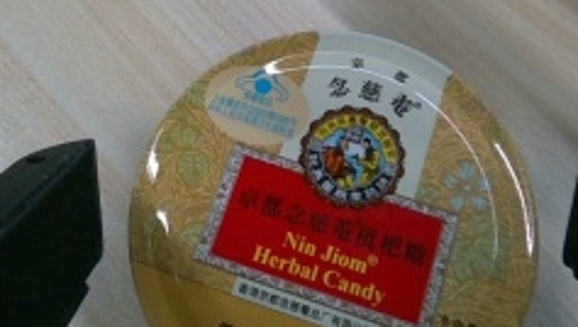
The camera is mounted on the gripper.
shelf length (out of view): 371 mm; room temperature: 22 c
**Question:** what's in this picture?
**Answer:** a round gold nin jiom herbal candy tin with a red label sits on a light wood-look surface, with dark gripper fingers at the left and right edges.

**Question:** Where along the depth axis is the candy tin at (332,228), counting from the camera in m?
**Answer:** 0.090

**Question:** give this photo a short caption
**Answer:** nin jiom herbal candy tin

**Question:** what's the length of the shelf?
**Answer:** the shelf is 371 mm long.

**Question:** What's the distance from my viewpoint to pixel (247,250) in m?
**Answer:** 0.090

